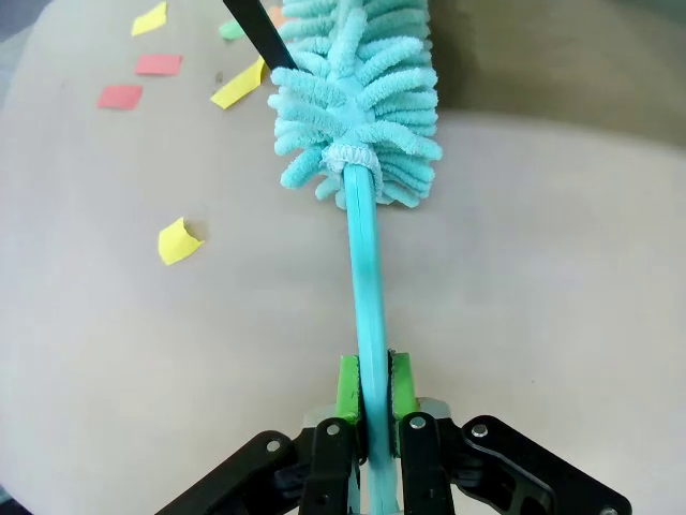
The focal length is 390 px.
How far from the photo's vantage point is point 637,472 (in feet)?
0.601

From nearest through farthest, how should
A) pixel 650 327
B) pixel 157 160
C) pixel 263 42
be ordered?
pixel 263 42
pixel 650 327
pixel 157 160

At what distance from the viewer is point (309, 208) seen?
0.221 m

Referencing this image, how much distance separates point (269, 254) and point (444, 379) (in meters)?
0.123

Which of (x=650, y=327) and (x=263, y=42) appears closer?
(x=263, y=42)

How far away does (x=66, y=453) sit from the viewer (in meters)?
0.245

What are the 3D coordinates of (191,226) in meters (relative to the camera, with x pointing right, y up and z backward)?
(-0.102, 0.030, -0.232)

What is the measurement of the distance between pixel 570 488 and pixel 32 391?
0.387 metres

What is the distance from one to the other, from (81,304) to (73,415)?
3.75 inches

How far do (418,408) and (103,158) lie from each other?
0.924 ft

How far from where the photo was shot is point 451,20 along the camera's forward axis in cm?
21.2

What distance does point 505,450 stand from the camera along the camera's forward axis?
90 millimetres

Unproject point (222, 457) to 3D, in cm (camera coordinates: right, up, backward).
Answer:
(-8.3, -11.9, -22.4)

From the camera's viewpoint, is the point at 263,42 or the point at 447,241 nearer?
the point at 263,42

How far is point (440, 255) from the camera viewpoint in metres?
0.210

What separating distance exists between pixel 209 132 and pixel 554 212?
0.221 meters

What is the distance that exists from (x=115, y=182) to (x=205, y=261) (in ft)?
0.338

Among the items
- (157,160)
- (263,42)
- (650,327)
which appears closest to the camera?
(263,42)

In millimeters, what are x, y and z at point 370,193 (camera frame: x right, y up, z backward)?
(7, 29, -139)

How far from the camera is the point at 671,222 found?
0.613 feet

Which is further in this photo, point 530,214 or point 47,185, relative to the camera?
point 47,185

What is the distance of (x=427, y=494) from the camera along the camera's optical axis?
7.7 centimetres

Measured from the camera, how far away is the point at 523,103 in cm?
20.4
